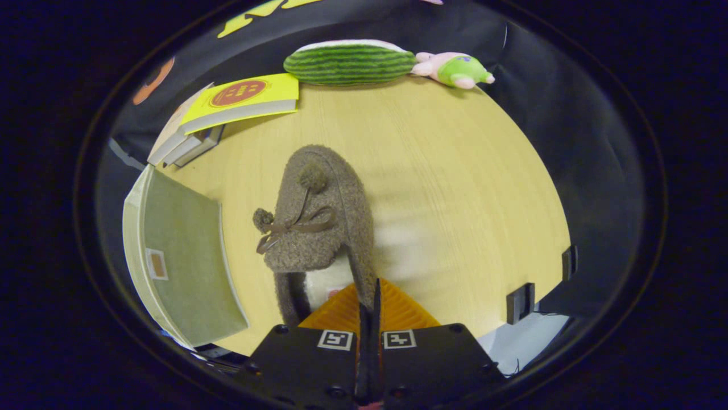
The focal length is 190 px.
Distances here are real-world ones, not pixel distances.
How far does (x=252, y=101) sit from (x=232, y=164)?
0.515ft

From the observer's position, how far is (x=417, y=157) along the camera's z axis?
0.287 meters

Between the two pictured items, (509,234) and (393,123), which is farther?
(393,123)

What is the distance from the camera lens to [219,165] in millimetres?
293

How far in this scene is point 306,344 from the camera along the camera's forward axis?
5.6 cm

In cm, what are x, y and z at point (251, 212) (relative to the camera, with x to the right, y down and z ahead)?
(-19.3, 0.0, 26.1)

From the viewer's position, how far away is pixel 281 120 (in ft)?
1.063

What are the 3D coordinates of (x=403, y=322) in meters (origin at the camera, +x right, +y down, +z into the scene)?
(0.018, 0.068, 0.084)

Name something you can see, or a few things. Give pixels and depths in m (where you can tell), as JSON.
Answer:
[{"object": "wooden table", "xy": [455, 188], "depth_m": 0.270}, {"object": "green storage box", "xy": [185, 256]}, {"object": "watermelon-striped plush", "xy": [350, 62]}]

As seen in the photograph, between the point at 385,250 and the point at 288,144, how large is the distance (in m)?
0.271

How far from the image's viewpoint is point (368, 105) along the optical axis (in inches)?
13.13

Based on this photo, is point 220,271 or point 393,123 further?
point 393,123

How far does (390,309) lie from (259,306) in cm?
24.1

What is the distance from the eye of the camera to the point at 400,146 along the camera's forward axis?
0.968 ft

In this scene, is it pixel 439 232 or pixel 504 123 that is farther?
pixel 504 123

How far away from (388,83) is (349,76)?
12.7cm

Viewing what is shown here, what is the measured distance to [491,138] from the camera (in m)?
0.312

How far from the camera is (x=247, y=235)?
0.822ft
